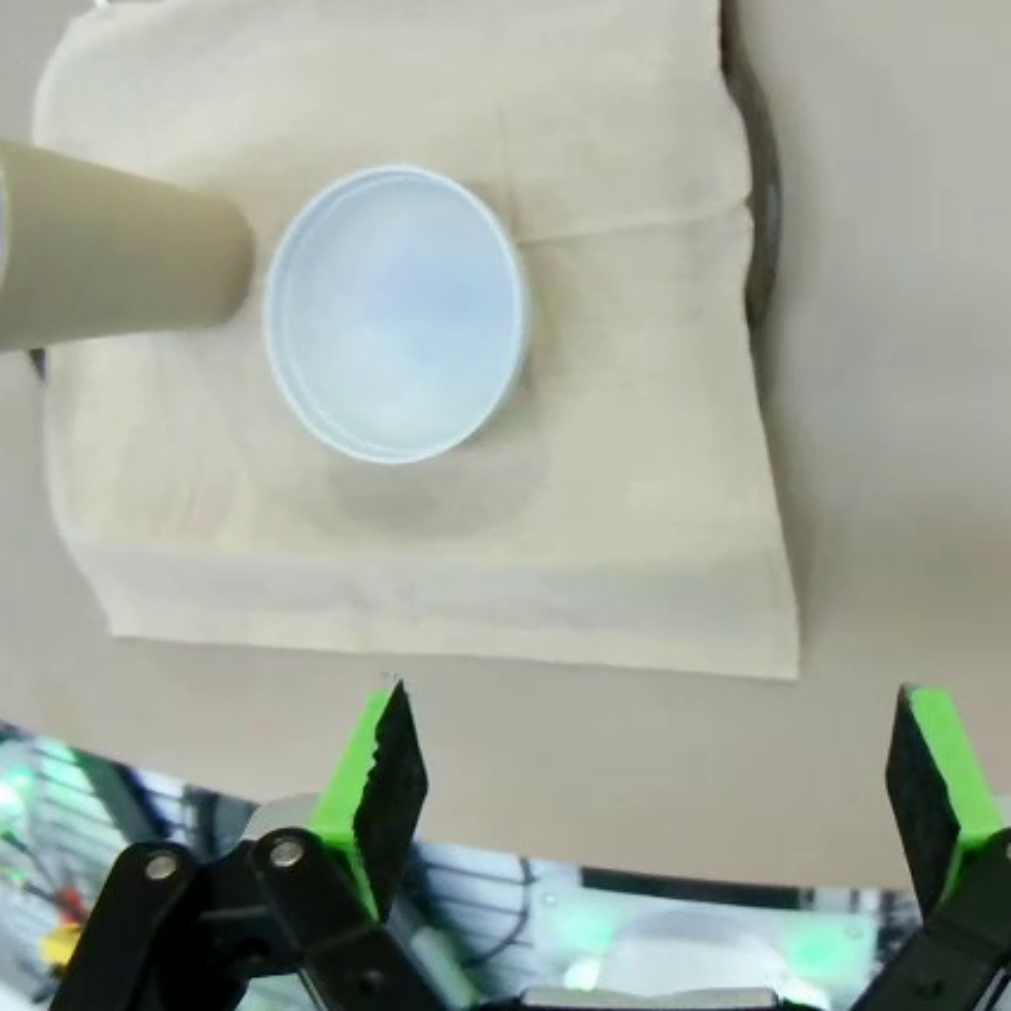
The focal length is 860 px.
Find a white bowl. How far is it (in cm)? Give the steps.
Pixel: (397, 314)
Edges: (396, 167), (396, 463)
Size in the image = 463 - 167 = 296 px
Real size ≈ 11.6 cm
Depth = focal length · real size / size in the image = 860 · 11.6 / 296 = 33.7 cm
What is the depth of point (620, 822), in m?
0.384
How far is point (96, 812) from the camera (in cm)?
69.7
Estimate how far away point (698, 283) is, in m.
0.333
